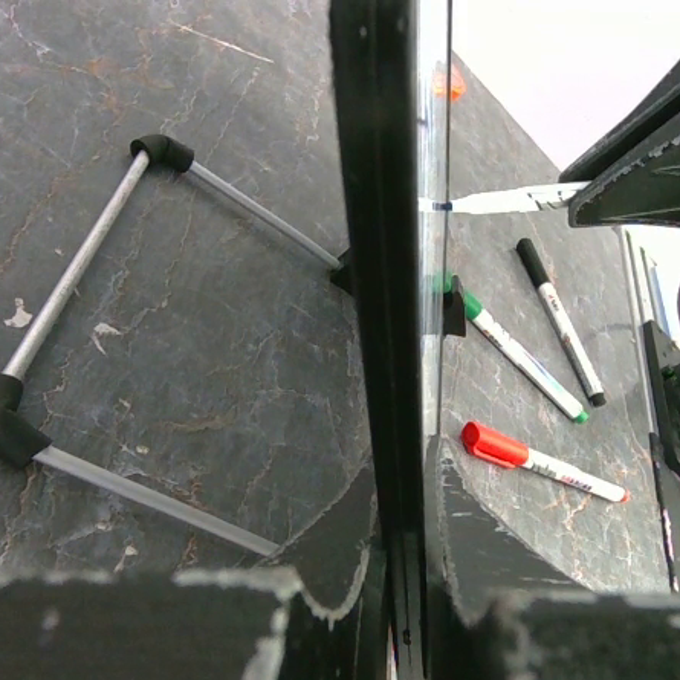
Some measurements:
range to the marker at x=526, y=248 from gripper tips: 0.38 meters.
